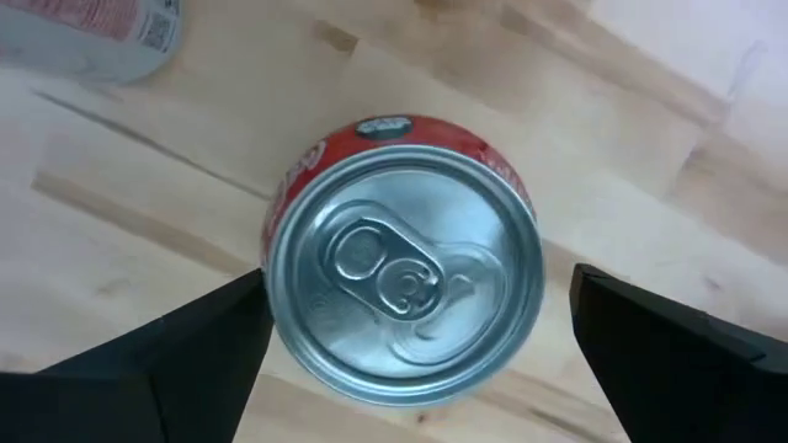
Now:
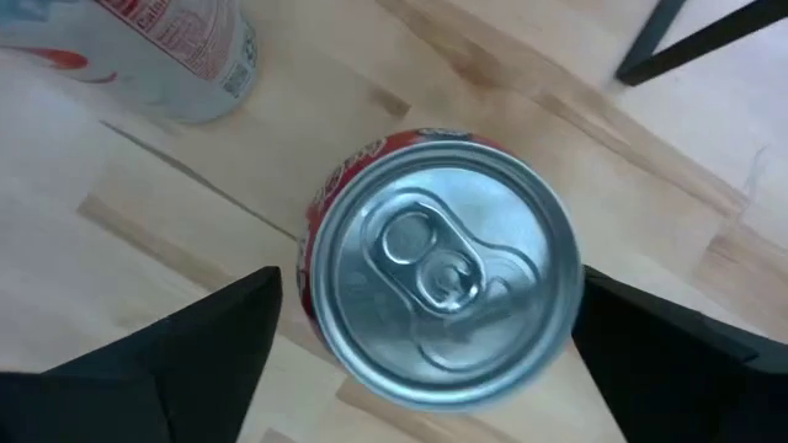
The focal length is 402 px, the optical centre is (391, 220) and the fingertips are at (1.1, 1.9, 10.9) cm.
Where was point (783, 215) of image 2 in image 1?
[768, 120]
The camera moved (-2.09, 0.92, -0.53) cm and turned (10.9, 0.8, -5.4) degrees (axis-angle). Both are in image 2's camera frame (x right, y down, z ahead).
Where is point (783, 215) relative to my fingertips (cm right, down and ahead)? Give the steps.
In image 1: (768, 120)
Lens distortion: small
Corrected for the turn = (768, 120) rotated by (-10.9, -0.8, 5.4) degrees = (754, 233)
Shift in x = 754 - 783 = -29 px
Pixels from centre = 754 - 391 = 363 px
Depth = (focal length * move right - pixels from centre * move ahead) / shift = (402 * (-2.09) - 363 * (-0.53)) / (-29) = (-840.18 - (-192.39)) / (-29) = -647.79 / (-29) = 22.3 cm
Right of the camera ≈ 22.1 cm
Down from the camera ≈ -0.3 cm
From the fingertips = (right, down, depth) - fingertips = (22.1, -0.3, 22.3) - (1.1, 1.9, 10.9) = (21.0, -2.2, 11.4) cm
Between the fingers? no
